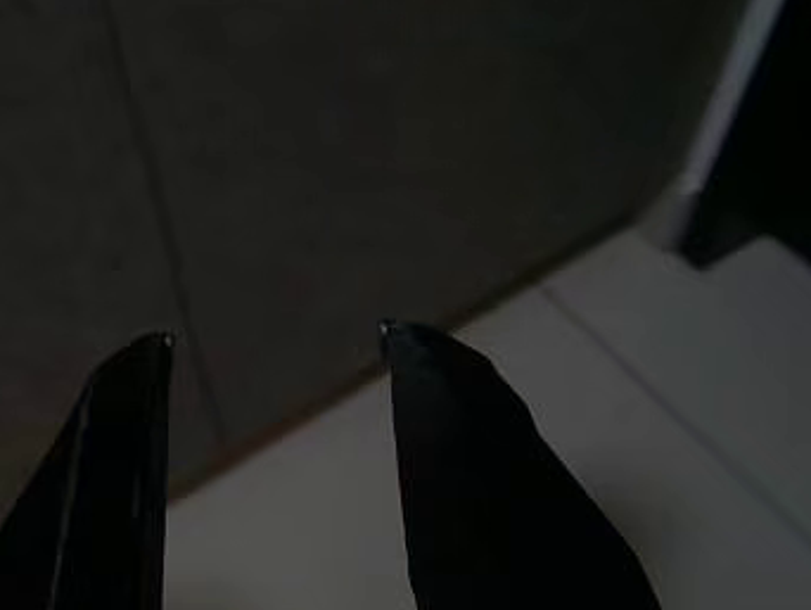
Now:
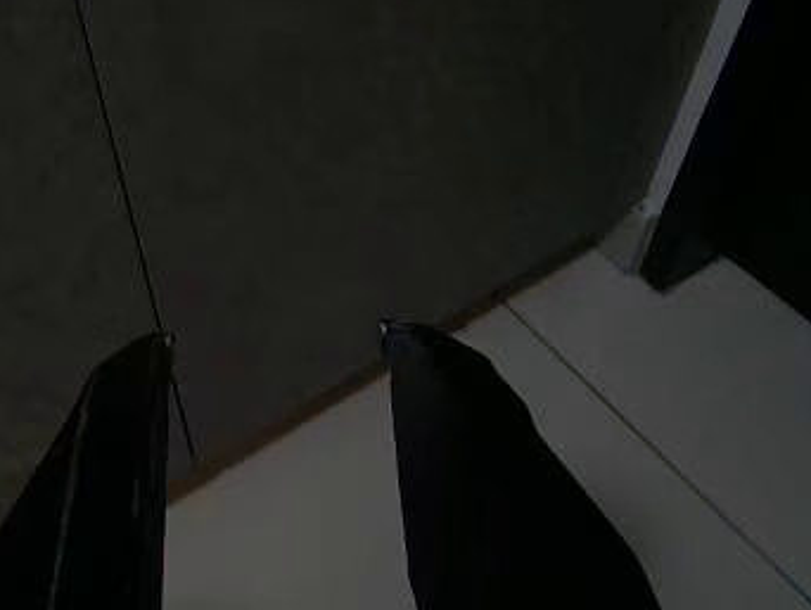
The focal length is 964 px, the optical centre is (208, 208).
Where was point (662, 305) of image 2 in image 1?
[702, 283]
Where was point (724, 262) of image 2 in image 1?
[767, 239]
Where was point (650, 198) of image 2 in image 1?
[689, 172]
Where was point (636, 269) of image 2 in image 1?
[674, 246]
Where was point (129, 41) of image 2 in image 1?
[151, 9]
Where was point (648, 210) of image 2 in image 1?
[687, 185]
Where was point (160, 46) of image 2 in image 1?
[183, 14]
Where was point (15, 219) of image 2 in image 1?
[36, 196]
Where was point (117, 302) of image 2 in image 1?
[141, 283]
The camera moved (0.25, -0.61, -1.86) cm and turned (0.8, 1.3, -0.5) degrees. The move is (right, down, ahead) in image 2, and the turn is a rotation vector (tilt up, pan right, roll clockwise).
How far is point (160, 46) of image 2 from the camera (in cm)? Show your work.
Match in image 1: (183, 14)
Lens distortion: small
Without the rotation = (183, 14) rotated by (-0.8, -1.3, 0.5) degrees = (163, 28)
Parallax in y = 28 − 46 = -18 px
Pixels from centre = 28 − 208 = -180 px
Depth = (focal length × move down − pixels from centre × move ahead) ÷ parallax = (964 × (-0.61) − (-180) × (-1.86)) ÷ (-18) = (-588.04 − 334.8) ÷ (-18) = -922.84 ÷ (-18) = 51.3 cm
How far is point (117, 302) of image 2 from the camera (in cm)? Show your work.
Match in image 1: (141, 283)
Lens distortion: small
Without the rotation = (141, 283) rotated by (-0.8, -1.3, 0.5) degrees = (118, 296)
Parallax in y = 296 − 302 = -6 px, too small to triangulate
Depth by eye ≈ 65.1 cm
